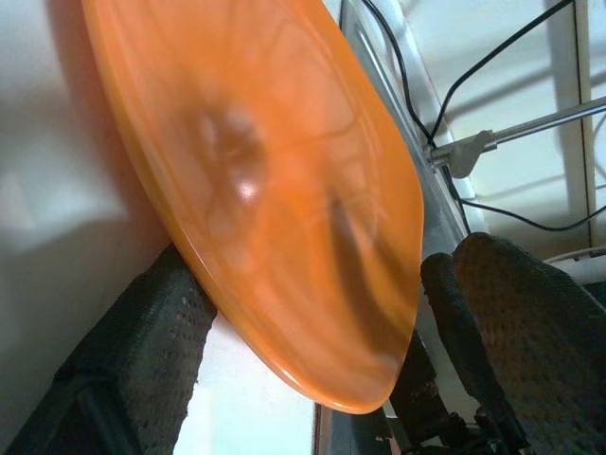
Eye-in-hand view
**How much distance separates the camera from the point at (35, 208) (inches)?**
About 3.1 inches from the camera.

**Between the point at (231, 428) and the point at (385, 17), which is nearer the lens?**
The point at (231, 428).

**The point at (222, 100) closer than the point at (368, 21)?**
Yes

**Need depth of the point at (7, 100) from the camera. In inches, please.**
Approximately 3.1 inches.

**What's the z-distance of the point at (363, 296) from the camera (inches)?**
It's roughly 6.8 inches from the lens.

